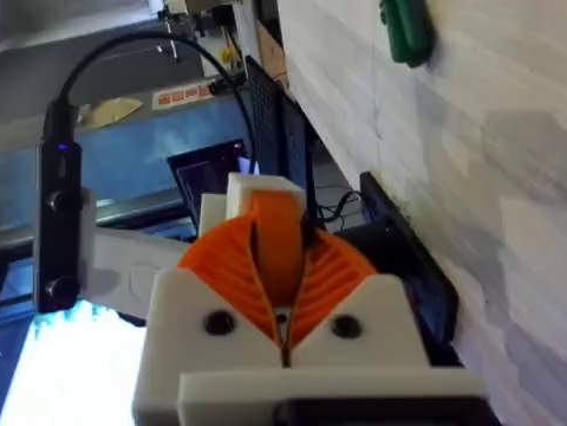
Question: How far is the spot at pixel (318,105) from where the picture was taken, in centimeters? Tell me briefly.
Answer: The camera sees the spot at pixel (318,105) at a depth of 67 centimeters.

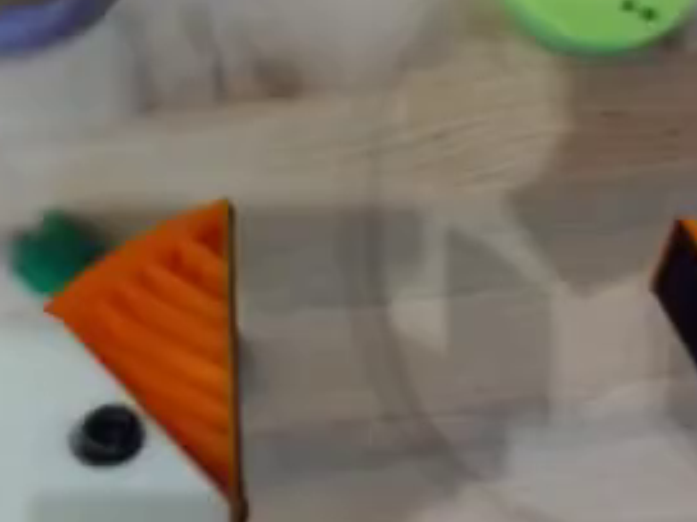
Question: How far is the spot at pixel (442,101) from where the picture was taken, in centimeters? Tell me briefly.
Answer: The camera sees the spot at pixel (442,101) at a depth of 40 centimeters.

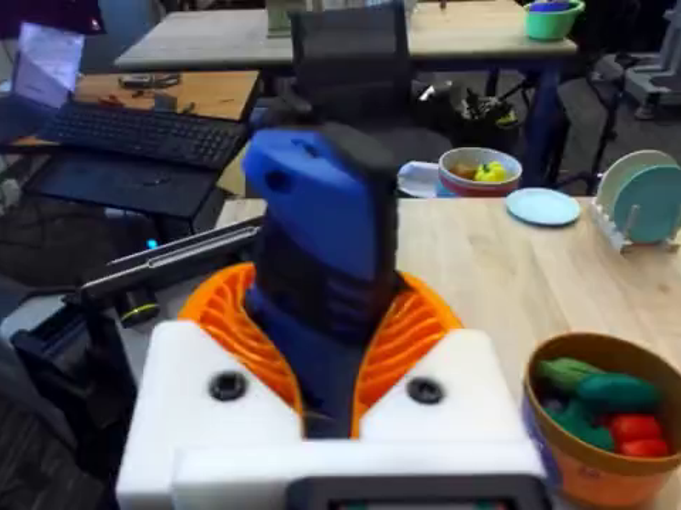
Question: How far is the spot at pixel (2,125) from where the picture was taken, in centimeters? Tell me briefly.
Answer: The camera sees the spot at pixel (2,125) at a depth of 149 centimeters.

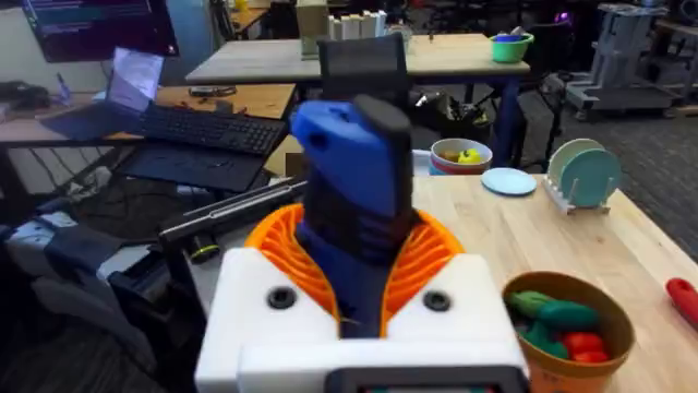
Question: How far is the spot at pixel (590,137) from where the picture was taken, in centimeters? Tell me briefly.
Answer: The camera sees the spot at pixel (590,137) at a depth of 328 centimeters.

